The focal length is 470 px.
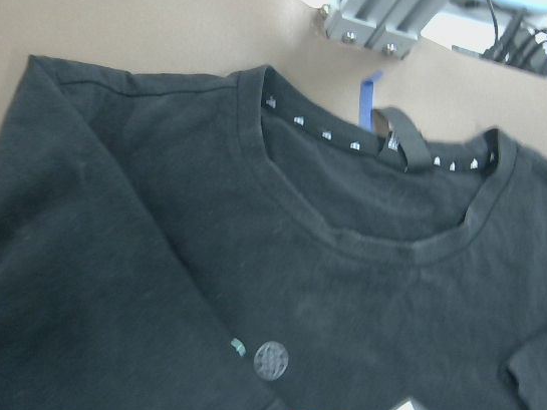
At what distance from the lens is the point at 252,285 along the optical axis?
0.836 feet

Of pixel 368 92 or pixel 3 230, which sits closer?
pixel 3 230

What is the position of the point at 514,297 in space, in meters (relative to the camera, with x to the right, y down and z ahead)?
(0.158, 0.061, 0.306)

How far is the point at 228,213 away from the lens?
266 millimetres

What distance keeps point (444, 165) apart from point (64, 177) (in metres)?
0.244

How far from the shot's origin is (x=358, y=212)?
29.4 centimetres

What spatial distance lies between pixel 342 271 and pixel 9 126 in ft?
0.647

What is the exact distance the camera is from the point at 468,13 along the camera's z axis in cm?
54.7

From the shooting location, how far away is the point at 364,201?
0.298 m

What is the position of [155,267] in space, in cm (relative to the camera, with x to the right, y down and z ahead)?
(-6.2, 3.2, 24.1)

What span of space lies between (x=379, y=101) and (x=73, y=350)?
0.826ft

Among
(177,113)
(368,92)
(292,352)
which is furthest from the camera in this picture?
(368,92)

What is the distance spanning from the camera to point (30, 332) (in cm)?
21.2

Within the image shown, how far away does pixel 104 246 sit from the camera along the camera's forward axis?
9.38 inches

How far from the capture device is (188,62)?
0.297 m

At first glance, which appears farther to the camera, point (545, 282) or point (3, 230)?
point (545, 282)

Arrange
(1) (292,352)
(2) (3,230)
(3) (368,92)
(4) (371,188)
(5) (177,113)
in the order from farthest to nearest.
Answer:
(3) (368,92)
(4) (371,188)
(5) (177,113)
(1) (292,352)
(2) (3,230)

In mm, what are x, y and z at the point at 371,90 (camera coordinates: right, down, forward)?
(70, -82, 337)

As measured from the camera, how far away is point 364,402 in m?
0.249

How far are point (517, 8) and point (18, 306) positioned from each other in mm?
620

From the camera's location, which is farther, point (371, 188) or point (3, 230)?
point (371, 188)

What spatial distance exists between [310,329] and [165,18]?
0.707 ft

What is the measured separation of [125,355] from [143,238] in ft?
0.196
